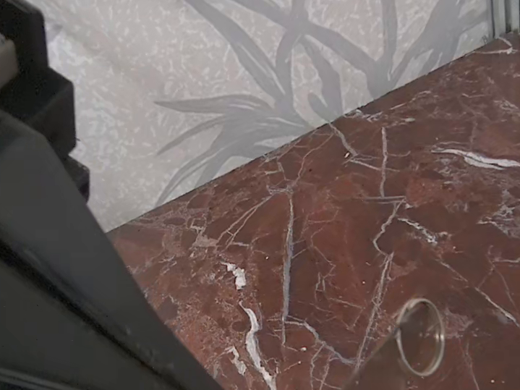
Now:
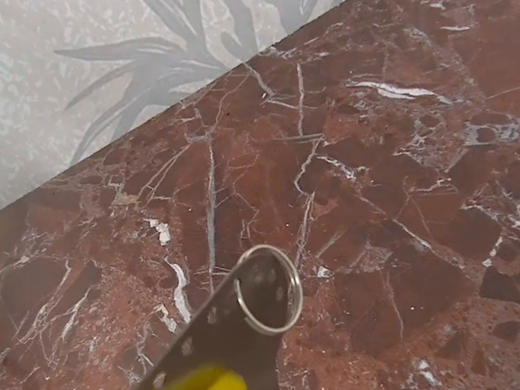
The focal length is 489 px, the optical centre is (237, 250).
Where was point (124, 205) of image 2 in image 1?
[203, 247]
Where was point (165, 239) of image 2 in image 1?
[241, 283]
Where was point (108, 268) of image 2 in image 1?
[184, 306]
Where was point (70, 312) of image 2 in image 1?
hidden
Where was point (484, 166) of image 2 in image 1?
out of view
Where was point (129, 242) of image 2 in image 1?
[206, 283]
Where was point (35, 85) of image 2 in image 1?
[134, 130]
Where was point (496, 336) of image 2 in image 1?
out of view
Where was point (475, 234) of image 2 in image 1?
out of view
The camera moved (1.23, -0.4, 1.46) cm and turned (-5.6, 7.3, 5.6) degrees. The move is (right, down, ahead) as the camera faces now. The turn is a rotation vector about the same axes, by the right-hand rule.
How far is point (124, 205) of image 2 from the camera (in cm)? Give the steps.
In image 1: (203, 247)
Lens distortion: small
Without the rotation = (203, 247) rotated by (5.6, -7.3, -5.6) degrees = (137, 205)
Shift in x = 137 - 124 = 13 px
Pixels from centre = 137 - 237 = -100 px
Depth = (focal length × move right - pixels from centre × move ahead) / shift = (489 × 1.23 - (-100) × 1.46) / 13 = (601.47 - (-146)) / 13 = 747.47 / 13 = 57.5 cm
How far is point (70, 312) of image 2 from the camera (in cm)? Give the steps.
In image 1: hidden, so can't triangulate
Estimated depth ≈ 48.4 cm
